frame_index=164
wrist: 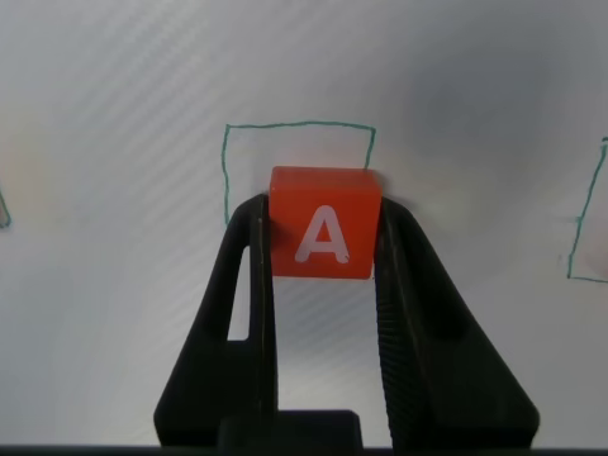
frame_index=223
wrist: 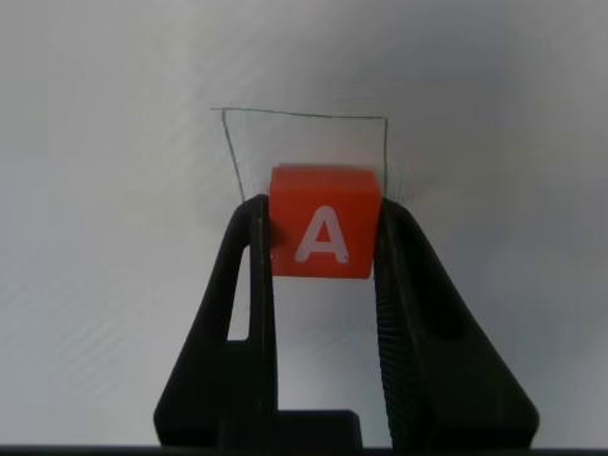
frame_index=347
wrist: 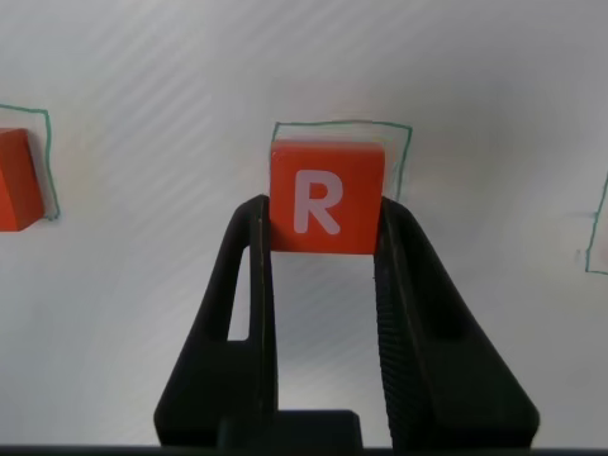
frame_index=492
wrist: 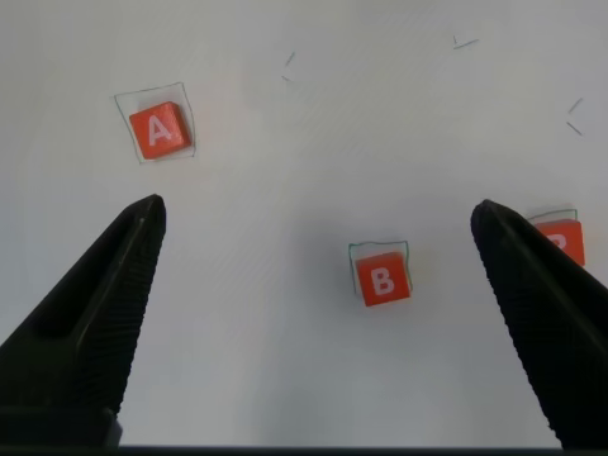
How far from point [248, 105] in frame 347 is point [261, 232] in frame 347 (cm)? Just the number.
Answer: 4.1
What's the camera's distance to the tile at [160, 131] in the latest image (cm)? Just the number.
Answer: 25.9
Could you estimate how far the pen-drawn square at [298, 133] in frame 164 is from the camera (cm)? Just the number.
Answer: 11.4
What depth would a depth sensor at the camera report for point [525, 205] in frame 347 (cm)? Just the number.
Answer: 13.7
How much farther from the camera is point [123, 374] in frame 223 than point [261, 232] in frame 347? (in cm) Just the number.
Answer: 5.6
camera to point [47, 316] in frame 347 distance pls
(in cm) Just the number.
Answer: 14.6
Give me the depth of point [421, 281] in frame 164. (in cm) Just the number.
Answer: 9.4
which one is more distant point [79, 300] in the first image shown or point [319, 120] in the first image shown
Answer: point [79, 300] in the first image shown
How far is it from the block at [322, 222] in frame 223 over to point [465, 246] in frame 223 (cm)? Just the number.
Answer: 5.4
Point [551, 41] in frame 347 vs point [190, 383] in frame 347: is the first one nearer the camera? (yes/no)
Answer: No
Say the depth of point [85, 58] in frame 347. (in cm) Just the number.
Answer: 11.5
